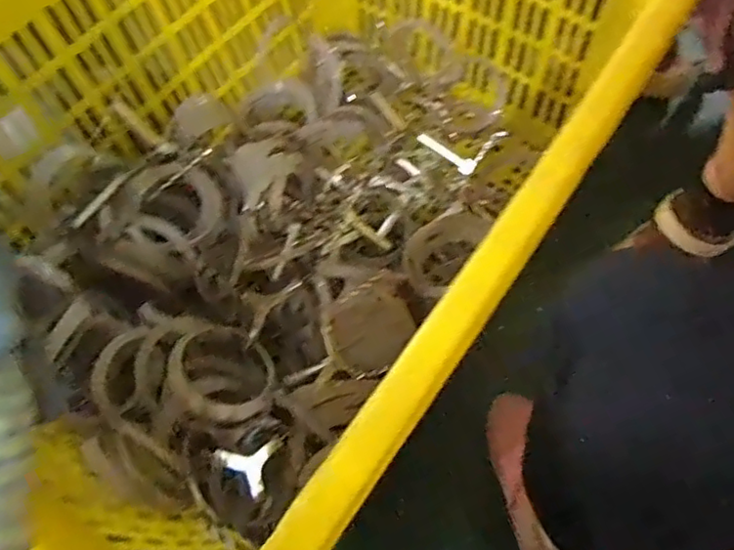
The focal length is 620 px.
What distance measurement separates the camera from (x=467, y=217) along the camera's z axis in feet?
2.978

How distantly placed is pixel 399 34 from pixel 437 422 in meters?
0.606

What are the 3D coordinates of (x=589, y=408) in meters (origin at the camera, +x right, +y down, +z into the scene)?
(0.293, 0.176, 0.803)

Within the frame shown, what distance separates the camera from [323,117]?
0.971 m

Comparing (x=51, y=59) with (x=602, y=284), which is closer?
(x=51, y=59)

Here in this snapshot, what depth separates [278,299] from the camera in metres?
0.742

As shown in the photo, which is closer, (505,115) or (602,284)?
(602,284)

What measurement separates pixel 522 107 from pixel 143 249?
1.907ft

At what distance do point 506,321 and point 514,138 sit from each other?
289 mm

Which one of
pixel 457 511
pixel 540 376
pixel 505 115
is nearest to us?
pixel 457 511

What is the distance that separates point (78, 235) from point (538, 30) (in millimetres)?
657

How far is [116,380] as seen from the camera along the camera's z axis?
0.691m

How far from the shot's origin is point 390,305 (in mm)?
741

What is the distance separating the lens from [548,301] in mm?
839

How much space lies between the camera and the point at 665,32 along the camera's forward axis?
1.829 ft

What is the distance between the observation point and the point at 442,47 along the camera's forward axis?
38.01 inches

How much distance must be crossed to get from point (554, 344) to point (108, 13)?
0.684 m

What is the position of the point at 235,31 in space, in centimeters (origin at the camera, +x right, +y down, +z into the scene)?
(-19.0, -35.3, 91.7)

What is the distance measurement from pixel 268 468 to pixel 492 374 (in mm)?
315

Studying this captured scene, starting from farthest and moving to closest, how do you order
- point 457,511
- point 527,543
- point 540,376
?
1. point 540,376
2. point 457,511
3. point 527,543

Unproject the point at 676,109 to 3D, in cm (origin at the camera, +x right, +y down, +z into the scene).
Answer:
(51.5, -27.4, 100.8)

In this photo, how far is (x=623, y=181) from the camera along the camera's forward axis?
1036 mm

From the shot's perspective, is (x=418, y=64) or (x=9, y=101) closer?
(x=9, y=101)
